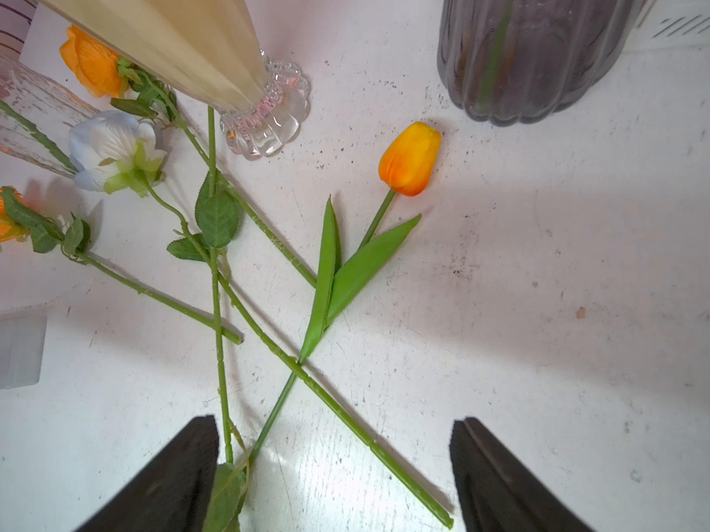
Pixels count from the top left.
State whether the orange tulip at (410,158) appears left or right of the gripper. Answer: right
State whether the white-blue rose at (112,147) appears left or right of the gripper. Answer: left
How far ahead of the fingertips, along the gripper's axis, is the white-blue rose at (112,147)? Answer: 23.2 cm
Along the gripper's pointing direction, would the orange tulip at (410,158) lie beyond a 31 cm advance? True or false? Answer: false
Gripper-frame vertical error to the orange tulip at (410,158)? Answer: up by 5.9 cm
